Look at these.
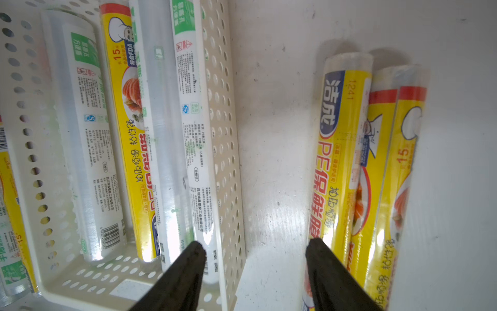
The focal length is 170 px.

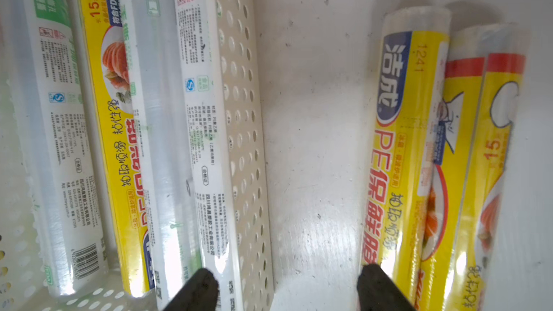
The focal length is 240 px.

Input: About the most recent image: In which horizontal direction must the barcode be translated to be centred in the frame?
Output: Right
